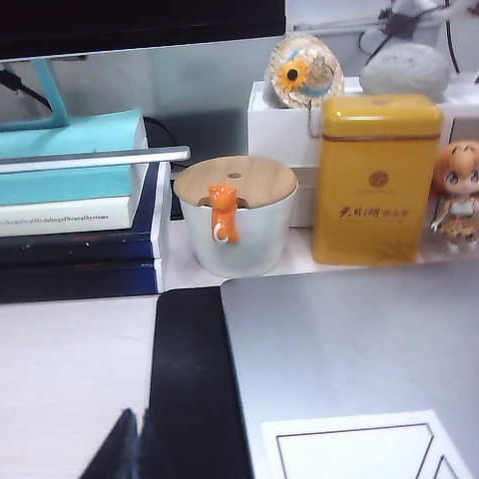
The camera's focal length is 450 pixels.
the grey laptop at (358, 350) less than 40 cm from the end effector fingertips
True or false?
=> true
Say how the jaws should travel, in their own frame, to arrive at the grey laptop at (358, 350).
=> right 11.4 cm; down 12.5 cm; forward 14.4 cm
